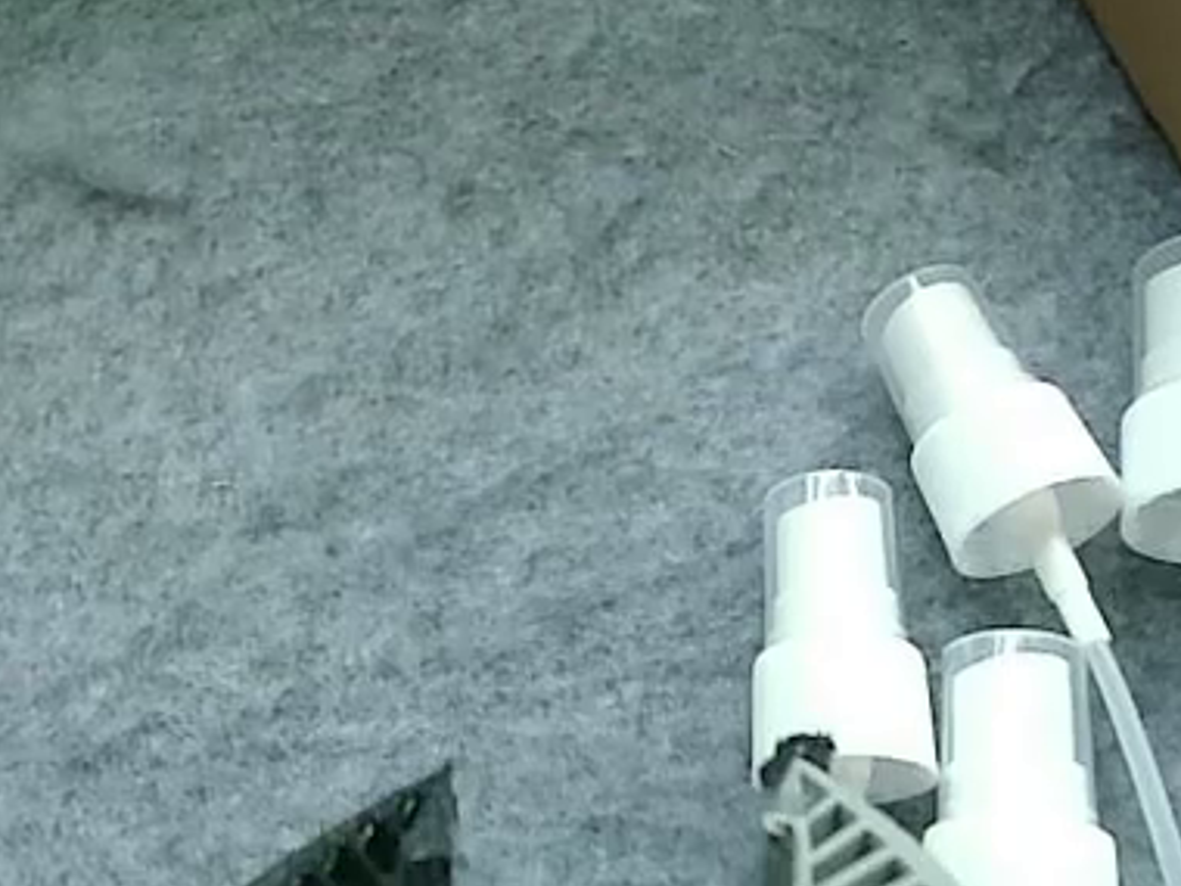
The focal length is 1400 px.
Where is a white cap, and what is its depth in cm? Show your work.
Location: (1014, 831)
Opposite edges: (941, 822), (1092, 803)
Span in pixels = √((1092 - 941)² + (822 - 803)²) = 152 px
Real span ≈ 1.8 cm
Distance = focal length · real span / span in pixels = 1400 · 1.8 / 152 = 16.6 cm
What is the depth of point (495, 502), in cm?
21.6
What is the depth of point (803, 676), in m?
0.178
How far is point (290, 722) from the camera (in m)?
0.209
